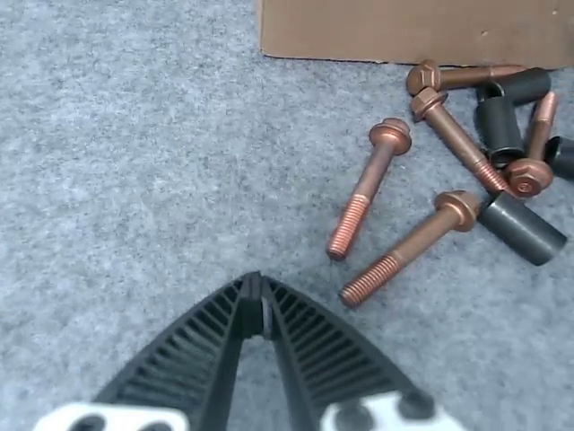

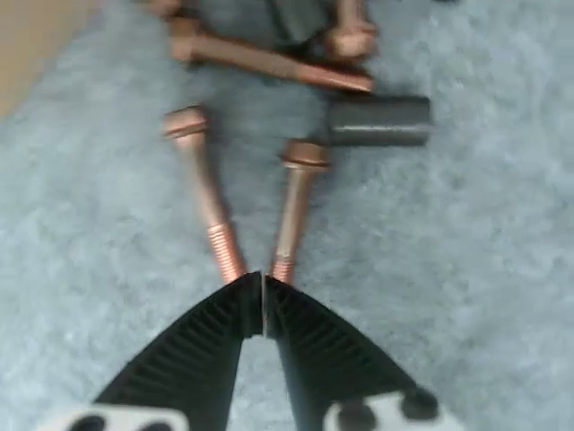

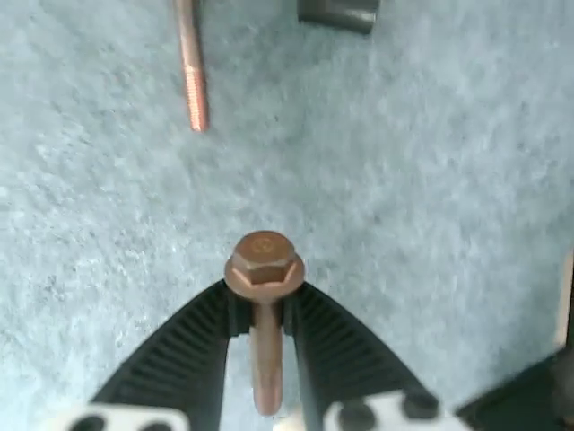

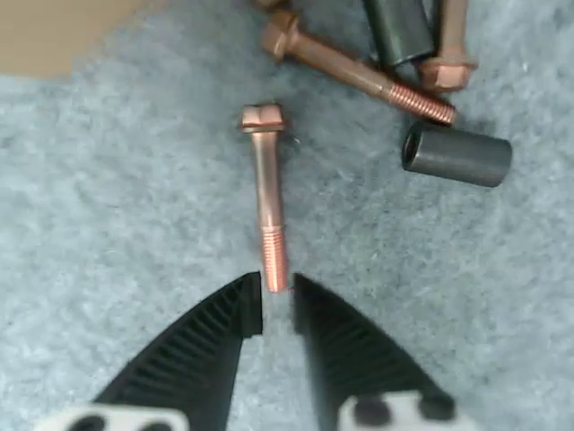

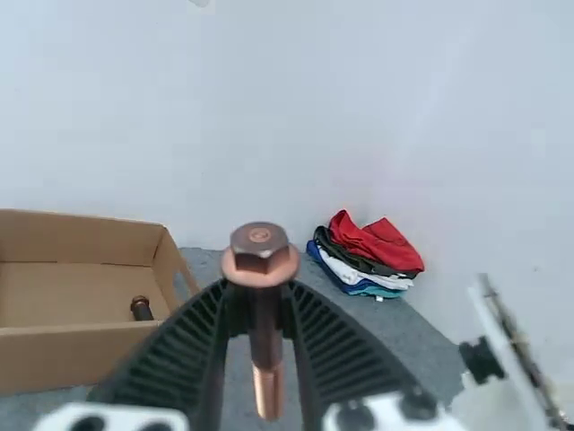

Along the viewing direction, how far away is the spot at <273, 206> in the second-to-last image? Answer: 15.6 centimetres
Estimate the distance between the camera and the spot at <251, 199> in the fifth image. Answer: 68.1 centimetres
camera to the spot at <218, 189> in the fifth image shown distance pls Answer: 63.1 centimetres
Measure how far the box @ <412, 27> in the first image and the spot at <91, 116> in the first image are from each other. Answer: 16.9 centimetres
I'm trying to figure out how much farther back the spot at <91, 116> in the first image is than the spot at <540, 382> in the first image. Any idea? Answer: 3.2 centimetres
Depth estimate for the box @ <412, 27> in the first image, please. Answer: 21.3 centimetres
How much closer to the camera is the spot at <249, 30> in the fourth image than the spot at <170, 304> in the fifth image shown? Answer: 33.6 centimetres
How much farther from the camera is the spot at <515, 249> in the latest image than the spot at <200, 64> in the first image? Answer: 44.0 centimetres
